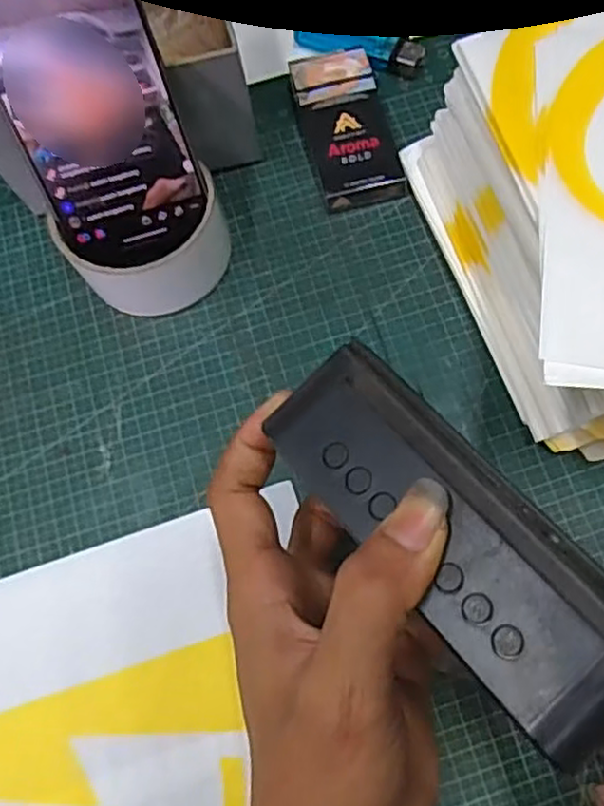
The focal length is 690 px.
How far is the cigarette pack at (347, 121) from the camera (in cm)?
40.6
